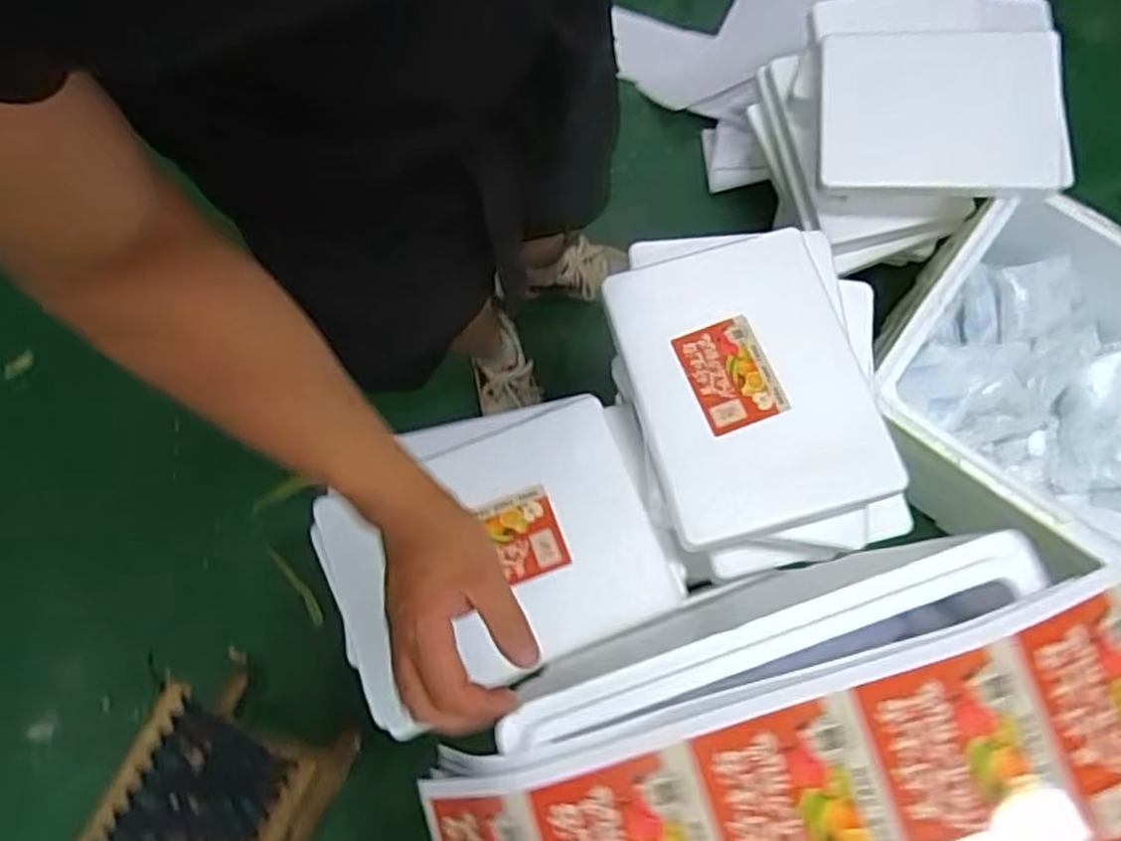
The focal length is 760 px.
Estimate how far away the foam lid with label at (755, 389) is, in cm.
89.2
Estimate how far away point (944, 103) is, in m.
1.17
